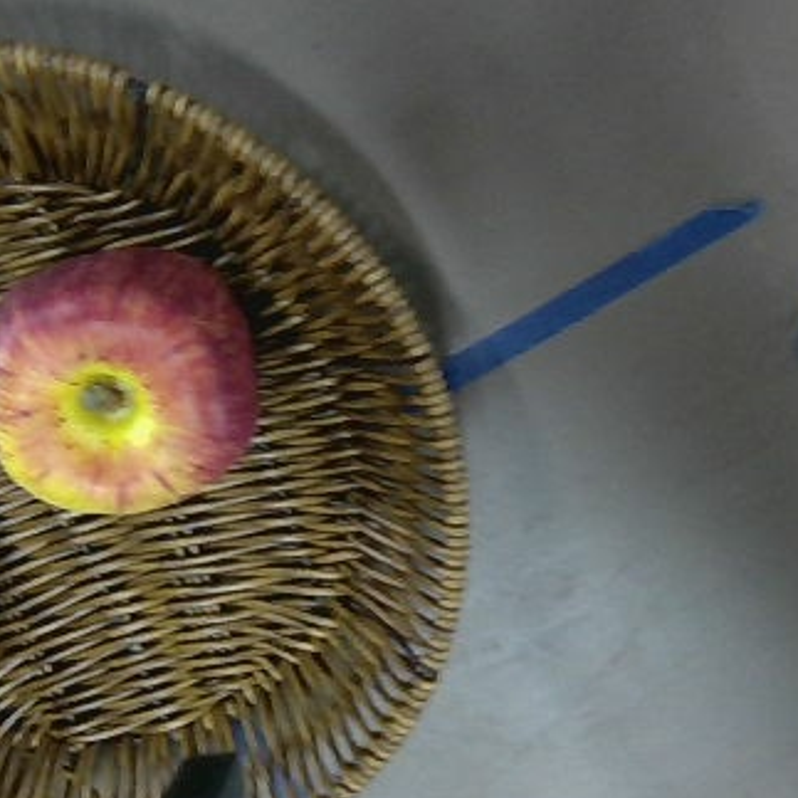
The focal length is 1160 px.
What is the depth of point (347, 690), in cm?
35.9
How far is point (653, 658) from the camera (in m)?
0.39
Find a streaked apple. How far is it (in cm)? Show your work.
Location: (119, 354)
Edges: (110, 249), (131, 513)
Apparent size = sqrt((131 - 110)^2 + (513 - 249)^2) = 265 px
Physical size ≈ 6.7 cm
Distance = focal length * physical size / apparent size = 1160 * 6.7 / 265 = 29.3 cm
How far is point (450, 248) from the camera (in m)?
0.34
